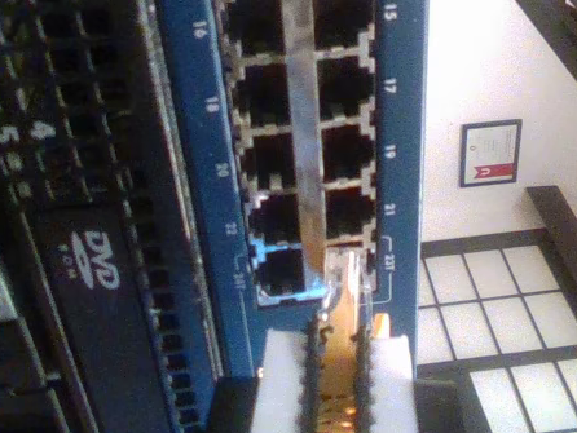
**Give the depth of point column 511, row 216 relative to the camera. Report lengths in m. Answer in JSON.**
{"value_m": 4.884}

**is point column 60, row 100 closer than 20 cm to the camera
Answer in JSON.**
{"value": true}

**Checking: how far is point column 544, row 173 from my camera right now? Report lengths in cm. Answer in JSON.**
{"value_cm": 470.2}

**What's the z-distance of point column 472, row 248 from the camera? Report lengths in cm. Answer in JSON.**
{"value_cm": 469.8}

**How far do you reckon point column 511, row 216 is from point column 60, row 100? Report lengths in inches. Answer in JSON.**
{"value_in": 195.8}

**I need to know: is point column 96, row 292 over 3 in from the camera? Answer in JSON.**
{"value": true}

